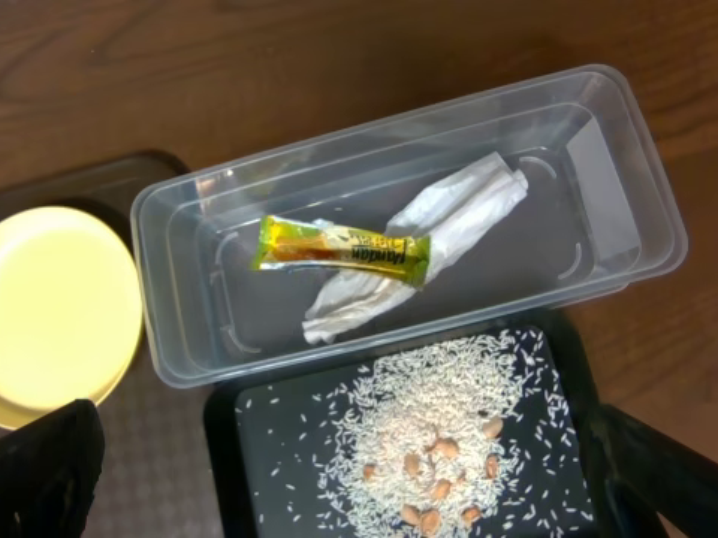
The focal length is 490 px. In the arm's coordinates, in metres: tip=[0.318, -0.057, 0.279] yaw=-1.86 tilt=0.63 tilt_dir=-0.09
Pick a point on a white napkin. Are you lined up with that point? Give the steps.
White napkin: at (461, 206)
Going straight down, the gripper lands at: (388, 383)
Gap right in the image ≈ 0.056 m
Gap up in the image ≈ 0.130 m
Image right, in the arm's axes = (cos(yaw), sin(yaw)) = (cos(-1.86), sin(-1.86)) = (-0.285, -0.958)
Image up, in the arm's axes = (-sin(yaw), cos(yaw)) = (0.958, -0.285)
Move = gap right × image right + gap up × image up = 0.056 × (-0.285, -0.958) + 0.130 × (0.958, -0.285) = (0.109, -0.091) m
Target = tip + move = (0.318, -0.057) + (0.109, -0.091) = (0.427, -0.148) m
Distance to move = √(0.109² + (-0.091)²) = 0.142 m
Lined up (within 0.02 m)? 0.142 ≥ 0.02, so no
